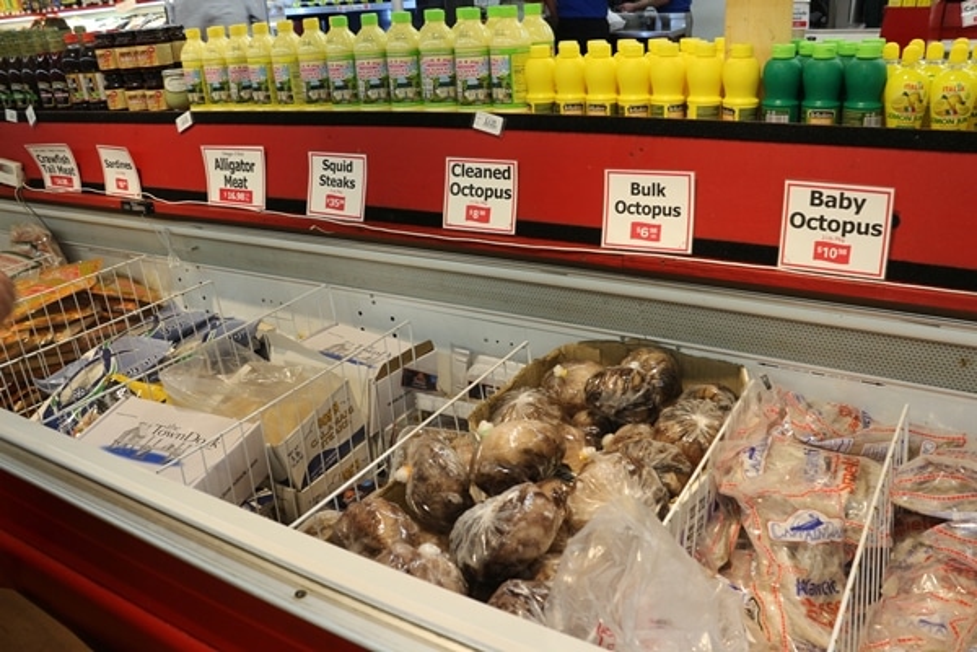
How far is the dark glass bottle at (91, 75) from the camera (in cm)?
257.8
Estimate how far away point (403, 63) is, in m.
1.838
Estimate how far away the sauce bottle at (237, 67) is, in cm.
213.3
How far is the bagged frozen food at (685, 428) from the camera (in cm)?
145.0
